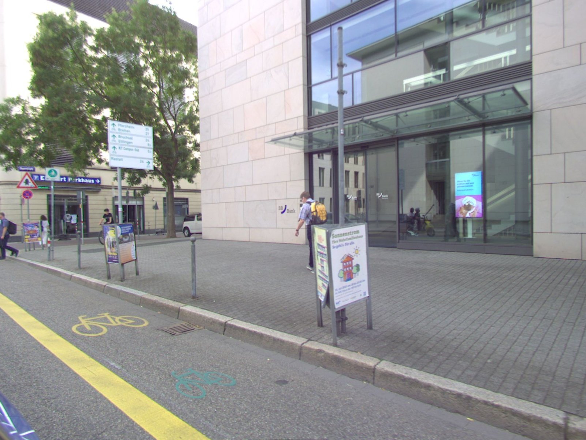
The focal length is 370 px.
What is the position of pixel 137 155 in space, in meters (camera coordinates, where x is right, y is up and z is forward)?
(-3.60, 1.45, 8.43)

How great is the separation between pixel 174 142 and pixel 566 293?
20.9m

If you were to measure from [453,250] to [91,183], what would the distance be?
29295mm

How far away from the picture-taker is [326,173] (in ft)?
47.2

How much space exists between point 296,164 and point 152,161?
624cm

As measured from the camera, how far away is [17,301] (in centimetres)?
698

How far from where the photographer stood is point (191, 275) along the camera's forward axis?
820 cm

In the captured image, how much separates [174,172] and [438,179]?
19948mm

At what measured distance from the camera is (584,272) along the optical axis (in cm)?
690

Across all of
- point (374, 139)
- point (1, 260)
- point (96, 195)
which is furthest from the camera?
point (96, 195)

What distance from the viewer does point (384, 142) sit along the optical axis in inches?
455

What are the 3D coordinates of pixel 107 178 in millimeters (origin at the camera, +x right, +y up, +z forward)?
(-16016, 3491, 31303)

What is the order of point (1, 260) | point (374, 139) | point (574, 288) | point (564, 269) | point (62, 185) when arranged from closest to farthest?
point (574, 288), point (564, 269), point (374, 139), point (1, 260), point (62, 185)

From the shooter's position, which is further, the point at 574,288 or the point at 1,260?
the point at 1,260

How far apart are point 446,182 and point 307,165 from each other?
1938 centimetres

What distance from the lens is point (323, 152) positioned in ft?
42.8

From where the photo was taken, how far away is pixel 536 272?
7125mm

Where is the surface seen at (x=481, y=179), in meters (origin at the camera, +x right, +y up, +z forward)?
(13.14, 2.78, 25.66)

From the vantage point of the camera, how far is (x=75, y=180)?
24.6 meters

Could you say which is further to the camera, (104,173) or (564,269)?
(104,173)

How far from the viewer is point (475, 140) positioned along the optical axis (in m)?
25.7

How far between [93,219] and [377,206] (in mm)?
24327

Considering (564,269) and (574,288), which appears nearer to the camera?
(574,288)
